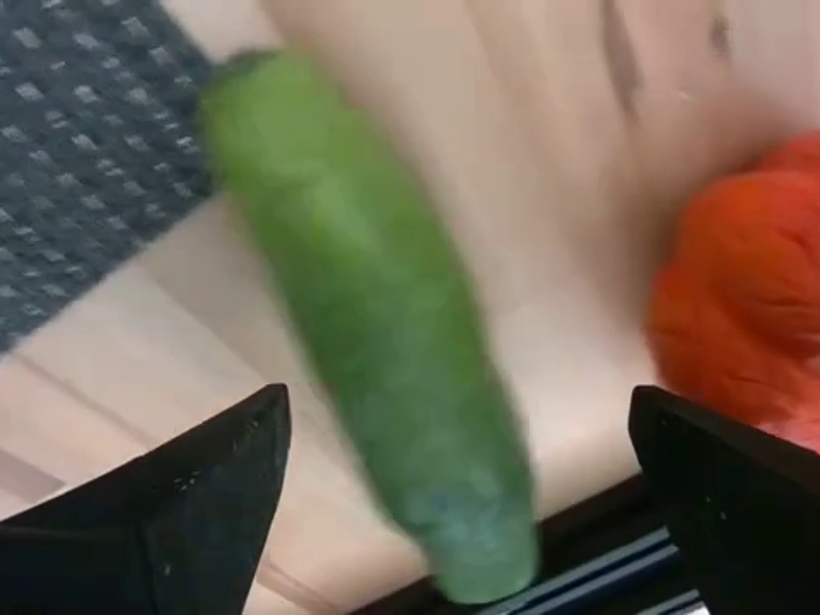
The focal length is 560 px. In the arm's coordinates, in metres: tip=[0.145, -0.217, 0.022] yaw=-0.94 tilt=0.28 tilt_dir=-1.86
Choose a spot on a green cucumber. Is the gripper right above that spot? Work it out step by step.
Green cucumber: pixel (369, 342)
Spot straight below the gripper: (468, 407)
Gap right in the picture: about -0.019 m
Gap up in the picture: about 0.020 m
Picture right, in the arm's axes = (cos(yaw), sin(yaw)) = (cos(-0.94), sin(-0.94)) = (0.590, -0.808)
Picture up, in the arm's axes = (-sin(yaw), cos(yaw)) = (0.808, 0.590)
Move = gap right * picture right + gap up * picture up = -0.019 * (0.590, -0.808) + 0.020 * (0.808, 0.590) = (0.005, 0.027) m
New position = tip + move = (0.145, -0.217) + (0.005, 0.027) = (0.150, -0.190) m
Distance to move = sqrt(0.005^2 + 0.027^2) = 0.027 m
Lined up (within 0.02 m)? 0.027 >= 0.02, so no
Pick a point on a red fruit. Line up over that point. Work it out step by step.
Red fruit: pixel (796, 323)
Spot straight below the gripper: (468, 407)
Gap right in the picture: about 0.056 m
Gap up in the picture: about 0.020 m
Picture right, in the arm's axes = (cos(yaw), sin(yaw)) = (cos(-0.94), sin(-0.94)) = (0.590, -0.808)
Picture up, in the arm's axes = (-sin(yaw), cos(yaw)) = (0.808, 0.590)
Move = gap right * picture right + gap up * picture up = 0.056 * (0.590, -0.808) + 0.020 * (0.808, 0.590) = (0.049, -0.033) m
New position = tip + move = (0.145, -0.217) + (0.049, -0.033) = (0.194, -0.250) m
Distance to move = sqrt(0.049^2 + (-0.033)^2) = 0.059 m
Lined up already (within 0.02 m)? 0.059 >= 0.02, so no
